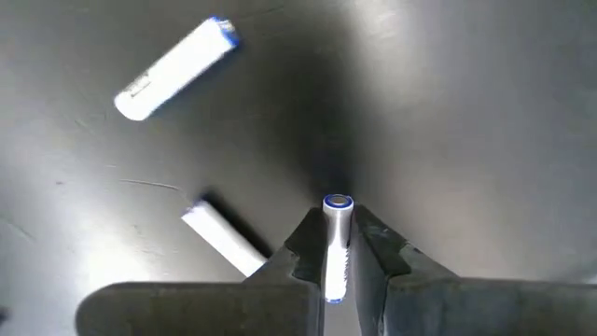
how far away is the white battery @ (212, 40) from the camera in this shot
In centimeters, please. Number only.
9.8

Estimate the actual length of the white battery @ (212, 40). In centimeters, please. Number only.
4.9

